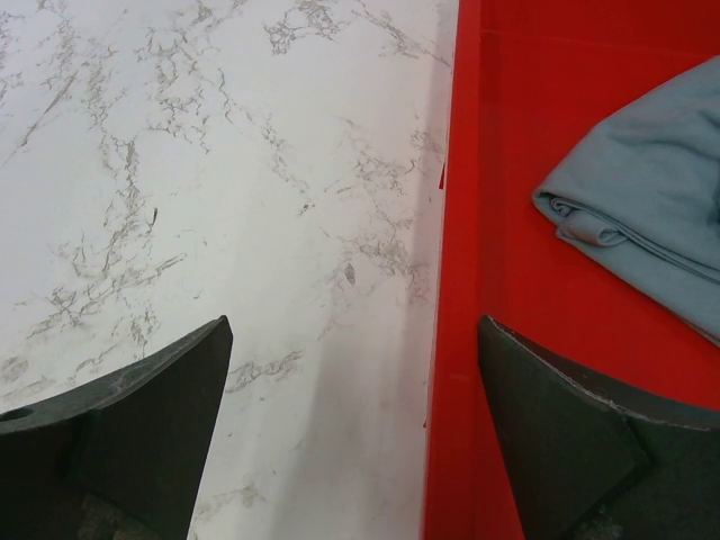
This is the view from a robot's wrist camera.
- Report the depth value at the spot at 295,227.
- about 26.6 centimetres
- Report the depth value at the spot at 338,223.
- about 26.8 centimetres
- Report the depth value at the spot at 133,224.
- about 26.4 centimetres
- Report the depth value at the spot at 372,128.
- about 31.6 centimetres
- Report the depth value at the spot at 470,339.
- about 13.8 centimetres
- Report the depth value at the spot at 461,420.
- about 12.5 centimetres
